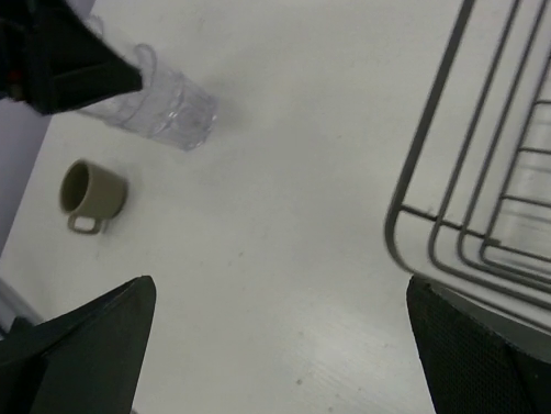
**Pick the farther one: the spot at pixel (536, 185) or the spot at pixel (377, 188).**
The spot at pixel (377, 188).

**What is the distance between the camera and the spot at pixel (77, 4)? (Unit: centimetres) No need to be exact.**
~72 centimetres.

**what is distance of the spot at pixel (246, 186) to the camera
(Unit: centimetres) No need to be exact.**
~41 centimetres.

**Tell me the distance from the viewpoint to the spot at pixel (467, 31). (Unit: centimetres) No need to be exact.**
~32 centimetres.

